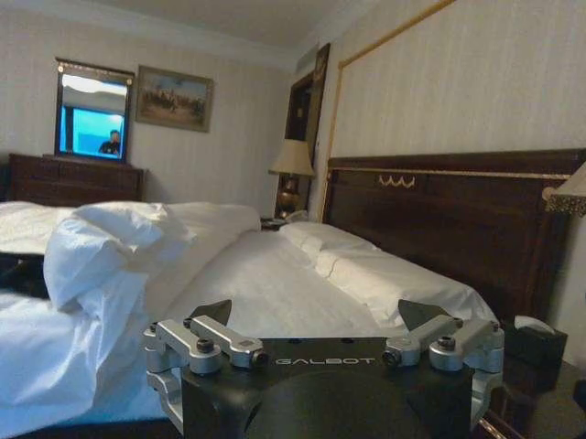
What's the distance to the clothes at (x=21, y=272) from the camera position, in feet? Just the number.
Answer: 3.2
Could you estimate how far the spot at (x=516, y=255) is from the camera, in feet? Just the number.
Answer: 4.1
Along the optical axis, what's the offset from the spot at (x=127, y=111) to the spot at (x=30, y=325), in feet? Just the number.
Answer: -10.1
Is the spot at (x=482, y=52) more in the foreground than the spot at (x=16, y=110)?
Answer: Yes.
